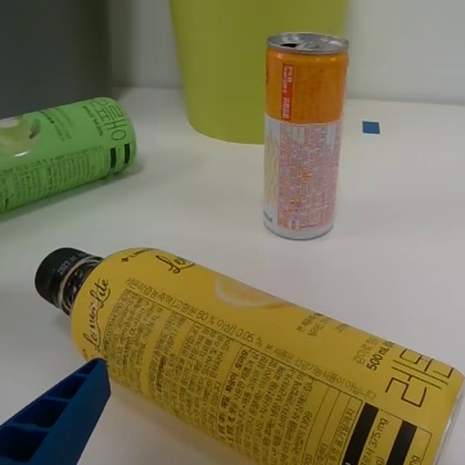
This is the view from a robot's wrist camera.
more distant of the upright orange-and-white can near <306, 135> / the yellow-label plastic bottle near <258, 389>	the upright orange-and-white can
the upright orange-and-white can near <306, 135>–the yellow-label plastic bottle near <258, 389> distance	18 cm
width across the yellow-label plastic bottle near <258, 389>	6 cm
